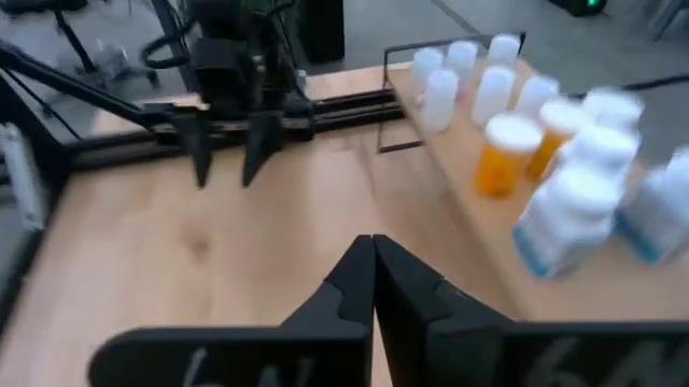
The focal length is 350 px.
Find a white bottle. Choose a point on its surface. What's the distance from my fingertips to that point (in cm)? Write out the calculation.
Where the fingertips would meet: at (375, 253), depth ~ 10.9 cm
White bottle: at (563, 227), depth ~ 24.2 cm
Ahead = object depth - fingertip depth = 24.2 - 10.9 = 13.3 cm
Right of the fingertips ~ 14.5 cm
Down from the fingertips ~ 0.5 cm
Distance = sqrt(ahead**2 + right**2 + down**2) = sqrt(13.3**2 + 14.5**2 + 0.5**2) = 19.7 cm
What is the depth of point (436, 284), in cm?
7.4
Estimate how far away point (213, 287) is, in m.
0.44
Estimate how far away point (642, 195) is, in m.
0.26
